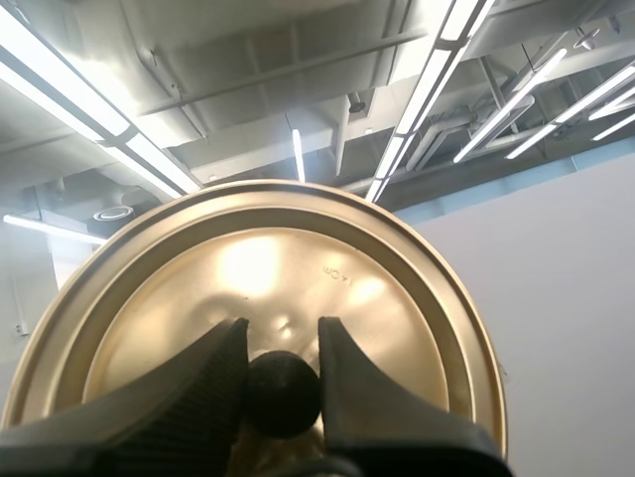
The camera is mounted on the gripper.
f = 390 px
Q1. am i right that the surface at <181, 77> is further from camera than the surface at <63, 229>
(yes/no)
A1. no

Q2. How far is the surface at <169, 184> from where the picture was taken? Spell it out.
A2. two hundred eighty centimetres

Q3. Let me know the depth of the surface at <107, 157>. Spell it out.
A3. two hundred fifty-two centimetres

